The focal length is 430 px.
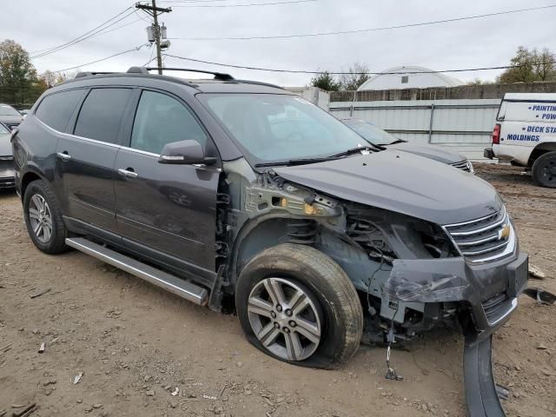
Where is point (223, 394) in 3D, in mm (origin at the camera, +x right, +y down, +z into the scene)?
(-327, 1124, 2582)

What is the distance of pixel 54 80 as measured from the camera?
63531 millimetres

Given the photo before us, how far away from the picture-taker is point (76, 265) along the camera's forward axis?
450 cm

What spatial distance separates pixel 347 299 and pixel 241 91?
200 centimetres

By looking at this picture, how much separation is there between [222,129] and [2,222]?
4732mm

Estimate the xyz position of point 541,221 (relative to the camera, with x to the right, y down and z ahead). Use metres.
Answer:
(3.94, 0.20, 6.40)

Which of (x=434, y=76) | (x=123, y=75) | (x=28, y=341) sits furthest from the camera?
(x=434, y=76)

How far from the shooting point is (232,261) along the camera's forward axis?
3.08 metres

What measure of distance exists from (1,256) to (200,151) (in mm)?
3261

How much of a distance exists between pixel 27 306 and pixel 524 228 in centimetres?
608

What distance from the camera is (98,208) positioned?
12.6 feet

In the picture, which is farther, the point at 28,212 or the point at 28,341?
the point at 28,212

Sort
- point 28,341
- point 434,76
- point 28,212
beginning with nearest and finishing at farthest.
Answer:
point 28,341 < point 28,212 < point 434,76

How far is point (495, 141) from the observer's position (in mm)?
9867

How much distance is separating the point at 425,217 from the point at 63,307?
301 centimetres

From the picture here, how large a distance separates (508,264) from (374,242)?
2.67ft

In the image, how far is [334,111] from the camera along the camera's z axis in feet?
52.4

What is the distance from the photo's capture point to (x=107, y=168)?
142 inches

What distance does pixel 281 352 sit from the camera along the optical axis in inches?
113

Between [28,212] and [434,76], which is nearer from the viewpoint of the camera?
[28,212]

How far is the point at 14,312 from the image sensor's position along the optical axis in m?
3.54

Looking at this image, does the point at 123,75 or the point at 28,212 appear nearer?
the point at 123,75

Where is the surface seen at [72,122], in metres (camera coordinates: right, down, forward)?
(-2.01, -0.84, 4.18)
